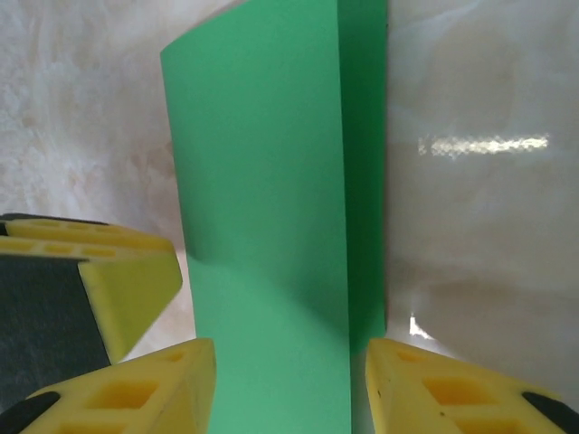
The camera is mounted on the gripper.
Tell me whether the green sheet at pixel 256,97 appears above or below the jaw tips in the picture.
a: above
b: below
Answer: a
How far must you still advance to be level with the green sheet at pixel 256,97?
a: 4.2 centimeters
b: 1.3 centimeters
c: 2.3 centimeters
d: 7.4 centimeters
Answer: a
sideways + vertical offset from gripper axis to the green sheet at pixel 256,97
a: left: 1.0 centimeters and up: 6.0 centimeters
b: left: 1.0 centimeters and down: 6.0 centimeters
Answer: a
